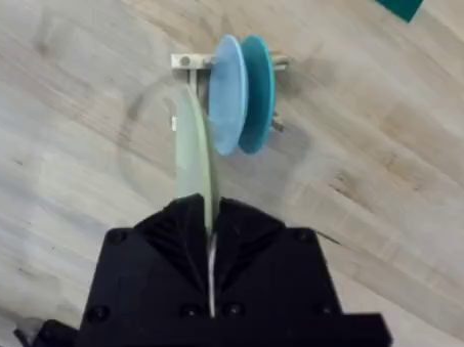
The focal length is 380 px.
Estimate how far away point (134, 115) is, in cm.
42.6
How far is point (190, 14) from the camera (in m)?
0.403
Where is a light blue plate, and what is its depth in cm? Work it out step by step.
Pixel: (228, 80)
Endpoints: (227, 35), (227, 155)
Size in the image = 155 - 35 = 120 px
True size ≈ 11.0 cm
Depth = focal length × true size / size in the image = 380 × 11.0 / 120 = 34.8 cm
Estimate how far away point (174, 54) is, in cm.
39.7
